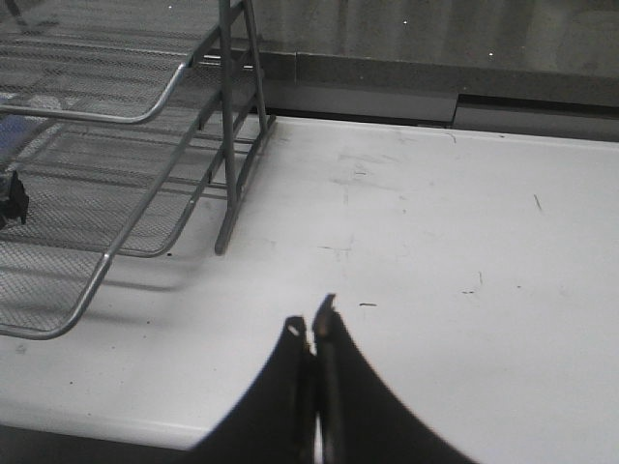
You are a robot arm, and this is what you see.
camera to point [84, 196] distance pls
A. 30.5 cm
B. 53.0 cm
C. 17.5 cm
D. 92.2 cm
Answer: B
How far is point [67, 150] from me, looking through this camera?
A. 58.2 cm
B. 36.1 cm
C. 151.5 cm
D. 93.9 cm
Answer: A
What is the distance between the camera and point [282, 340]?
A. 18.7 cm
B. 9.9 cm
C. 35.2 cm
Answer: B
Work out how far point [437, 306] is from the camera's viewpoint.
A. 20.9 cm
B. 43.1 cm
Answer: B
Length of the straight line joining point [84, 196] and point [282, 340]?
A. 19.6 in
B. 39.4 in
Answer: A
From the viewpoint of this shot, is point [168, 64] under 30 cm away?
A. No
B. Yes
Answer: A
